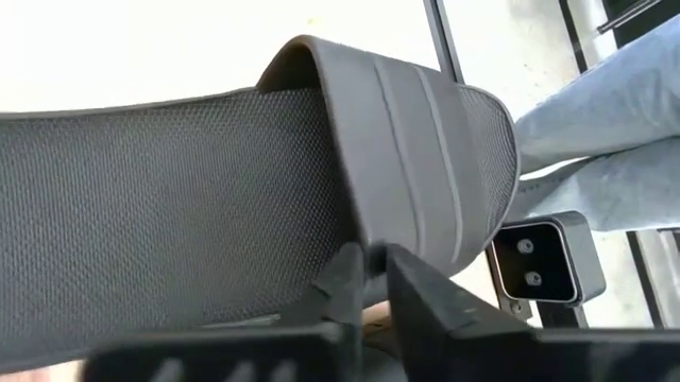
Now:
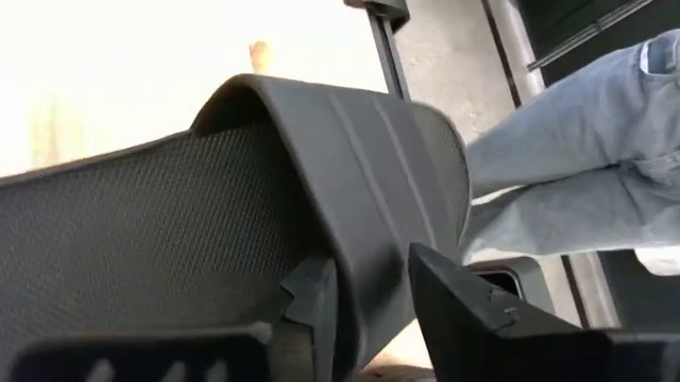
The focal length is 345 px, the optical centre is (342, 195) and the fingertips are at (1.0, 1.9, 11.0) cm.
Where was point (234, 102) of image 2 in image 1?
[293, 64]
